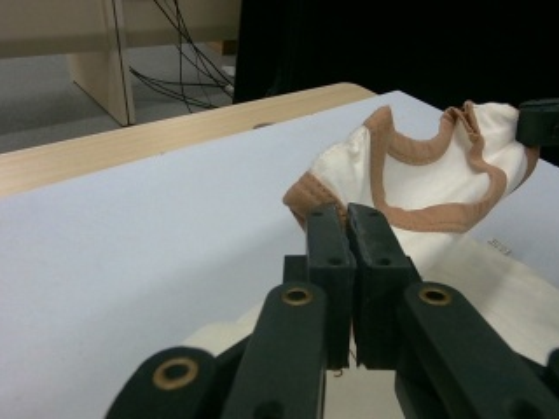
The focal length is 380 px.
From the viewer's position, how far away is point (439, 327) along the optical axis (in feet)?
0.19

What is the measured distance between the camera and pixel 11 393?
0.623ft

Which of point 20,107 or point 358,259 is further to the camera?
point 20,107

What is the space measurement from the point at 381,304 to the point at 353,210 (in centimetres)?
3.9

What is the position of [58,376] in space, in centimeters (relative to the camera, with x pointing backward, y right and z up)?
(-19.8, -11.1, -8.4)

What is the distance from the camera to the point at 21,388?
0.630ft

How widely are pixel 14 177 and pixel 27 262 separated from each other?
0.446ft

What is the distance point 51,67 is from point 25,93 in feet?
1.09

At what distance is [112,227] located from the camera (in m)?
0.28

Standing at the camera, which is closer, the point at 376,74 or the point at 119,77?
the point at 376,74

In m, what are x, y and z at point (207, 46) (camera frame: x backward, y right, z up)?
(-2.524, -0.470, 1.075)

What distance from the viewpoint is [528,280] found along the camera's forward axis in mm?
290

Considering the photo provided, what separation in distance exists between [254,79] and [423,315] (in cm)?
154.2

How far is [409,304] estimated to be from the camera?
0.07 m

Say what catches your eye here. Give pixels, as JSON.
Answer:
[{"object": "brown-edged sleeve", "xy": [311, 192]}]

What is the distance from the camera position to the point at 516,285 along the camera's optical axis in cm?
28.4

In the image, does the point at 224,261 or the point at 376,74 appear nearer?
the point at 224,261

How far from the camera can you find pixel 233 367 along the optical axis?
2.44 inches
